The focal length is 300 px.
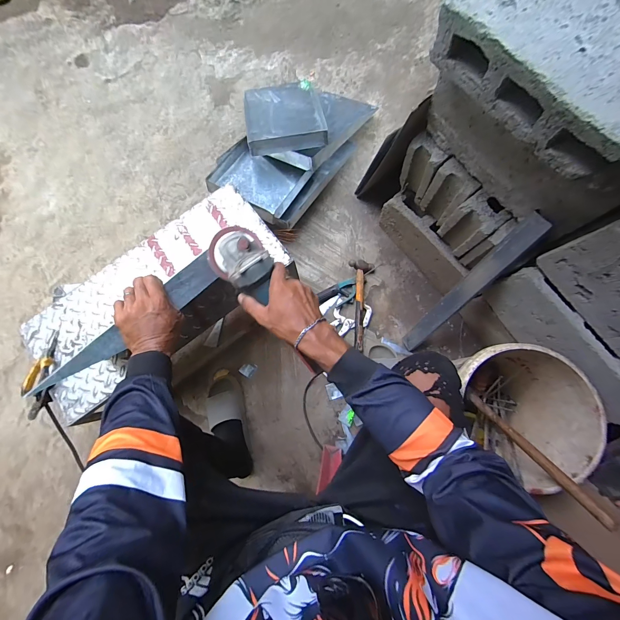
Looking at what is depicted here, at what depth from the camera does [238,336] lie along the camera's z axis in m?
1.030

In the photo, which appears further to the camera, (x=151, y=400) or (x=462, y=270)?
(x=462, y=270)

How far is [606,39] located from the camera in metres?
0.388

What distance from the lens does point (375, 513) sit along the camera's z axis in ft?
1.435

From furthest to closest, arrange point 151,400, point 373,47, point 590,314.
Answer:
point 373,47, point 590,314, point 151,400

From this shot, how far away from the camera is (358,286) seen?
102.7cm

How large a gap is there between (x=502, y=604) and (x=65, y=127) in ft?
6.286

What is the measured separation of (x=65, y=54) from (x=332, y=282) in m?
1.653

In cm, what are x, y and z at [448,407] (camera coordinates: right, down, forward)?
(20.2, 14.2, 42.9)

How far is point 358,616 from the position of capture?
246 millimetres

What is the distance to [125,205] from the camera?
47.11 inches

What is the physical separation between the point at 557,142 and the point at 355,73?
3.726ft

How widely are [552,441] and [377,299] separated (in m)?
0.608

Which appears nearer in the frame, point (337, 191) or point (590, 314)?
point (590, 314)

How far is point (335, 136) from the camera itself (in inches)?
41.88

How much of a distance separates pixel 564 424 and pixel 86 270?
62.81 inches

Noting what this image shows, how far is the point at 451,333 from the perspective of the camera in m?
1.032

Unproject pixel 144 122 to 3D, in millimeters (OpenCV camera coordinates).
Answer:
(-717, -811, 1277)

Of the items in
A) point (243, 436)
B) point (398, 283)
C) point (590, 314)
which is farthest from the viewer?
point (398, 283)

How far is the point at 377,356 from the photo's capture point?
3.234 ft

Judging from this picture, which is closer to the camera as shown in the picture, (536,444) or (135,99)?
(536,444)

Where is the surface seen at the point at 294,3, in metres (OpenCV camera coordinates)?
(-0.070, -1.387, 1.336)

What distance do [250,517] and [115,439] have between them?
0.857ft
